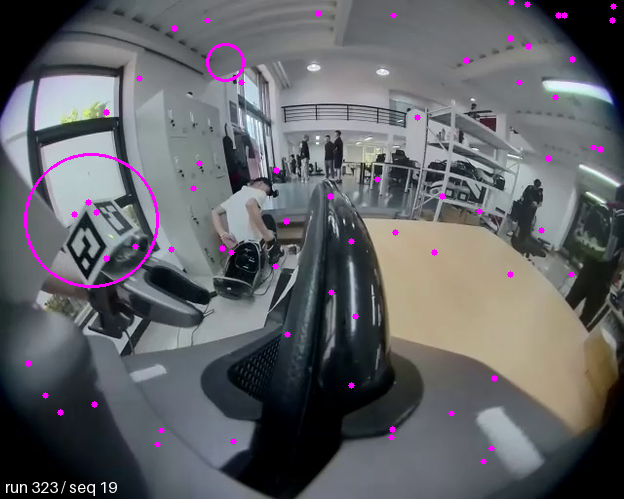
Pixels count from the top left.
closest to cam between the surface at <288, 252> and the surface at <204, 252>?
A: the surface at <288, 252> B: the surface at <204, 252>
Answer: B: the surface at <204, 252>
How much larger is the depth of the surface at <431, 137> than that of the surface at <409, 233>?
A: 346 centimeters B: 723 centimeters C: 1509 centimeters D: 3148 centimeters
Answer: A: 346 centimeters
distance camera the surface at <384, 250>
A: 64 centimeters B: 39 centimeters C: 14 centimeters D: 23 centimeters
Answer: B: 39 centimeters
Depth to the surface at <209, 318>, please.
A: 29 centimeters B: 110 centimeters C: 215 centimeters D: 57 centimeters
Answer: B: 110 centimeters
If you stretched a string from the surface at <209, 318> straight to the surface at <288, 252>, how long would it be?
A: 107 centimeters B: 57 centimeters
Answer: A: 107 centimeters
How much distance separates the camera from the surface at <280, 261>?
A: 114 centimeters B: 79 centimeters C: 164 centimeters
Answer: C: 164 centimeters
